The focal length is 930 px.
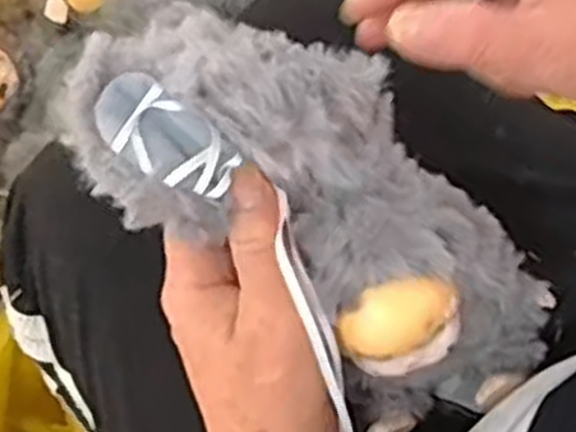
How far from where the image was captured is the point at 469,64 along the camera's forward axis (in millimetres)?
306

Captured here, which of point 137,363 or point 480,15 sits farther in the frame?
point 137,363

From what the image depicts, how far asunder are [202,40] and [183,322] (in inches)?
4.10

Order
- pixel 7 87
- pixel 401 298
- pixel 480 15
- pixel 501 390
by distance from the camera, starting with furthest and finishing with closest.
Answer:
pixel 7 87
pixel 501 390
pixel 401 298
pixel 480 15

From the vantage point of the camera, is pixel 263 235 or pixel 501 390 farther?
pixel 501 390

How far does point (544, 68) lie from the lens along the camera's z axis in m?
0.307

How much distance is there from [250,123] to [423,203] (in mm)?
73

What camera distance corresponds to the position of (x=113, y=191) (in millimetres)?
333

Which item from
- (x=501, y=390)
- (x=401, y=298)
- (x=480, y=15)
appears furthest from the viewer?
(x=501, y=390)

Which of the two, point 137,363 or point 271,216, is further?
point 137,363

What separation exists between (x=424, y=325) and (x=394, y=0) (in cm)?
11.7

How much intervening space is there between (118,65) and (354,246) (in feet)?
0.342

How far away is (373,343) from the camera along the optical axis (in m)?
0.337

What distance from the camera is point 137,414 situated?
417 millimetres

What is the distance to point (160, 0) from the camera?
79.8 centimetres

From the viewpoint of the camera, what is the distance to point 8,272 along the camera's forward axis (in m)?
0.455

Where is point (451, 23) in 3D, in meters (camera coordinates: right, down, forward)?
(0.053, -0.063, 0.301)

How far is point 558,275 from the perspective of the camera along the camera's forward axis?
44.8cm

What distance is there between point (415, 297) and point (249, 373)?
66 millimetres

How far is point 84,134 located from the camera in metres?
0.331

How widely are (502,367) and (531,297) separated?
0.045 m

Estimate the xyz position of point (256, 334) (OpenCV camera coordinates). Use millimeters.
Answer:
(-11, 40, 315)

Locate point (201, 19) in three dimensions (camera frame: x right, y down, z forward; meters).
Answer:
(-0.028, -0.064, 0.305)
